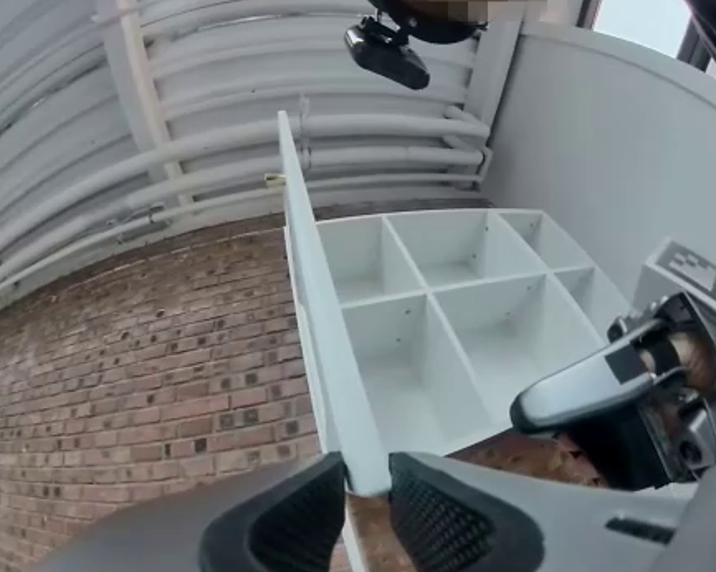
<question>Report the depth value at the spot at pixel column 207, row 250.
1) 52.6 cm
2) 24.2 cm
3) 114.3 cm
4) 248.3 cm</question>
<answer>3</answer>
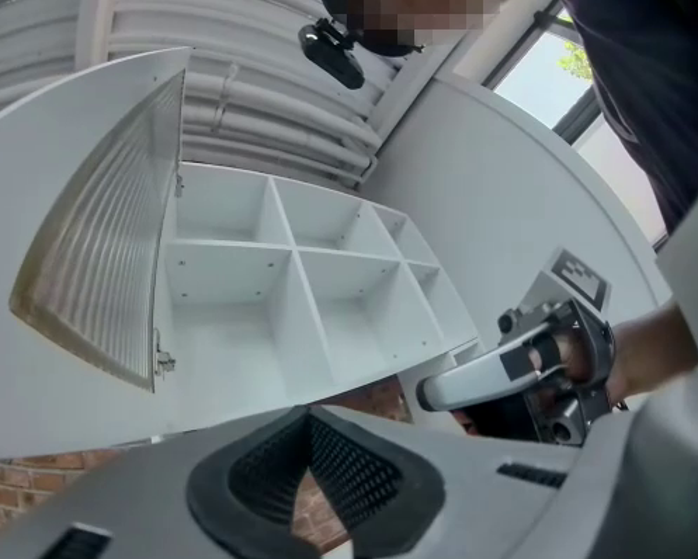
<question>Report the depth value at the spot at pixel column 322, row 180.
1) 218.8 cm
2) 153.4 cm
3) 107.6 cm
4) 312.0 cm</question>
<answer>2</answer>
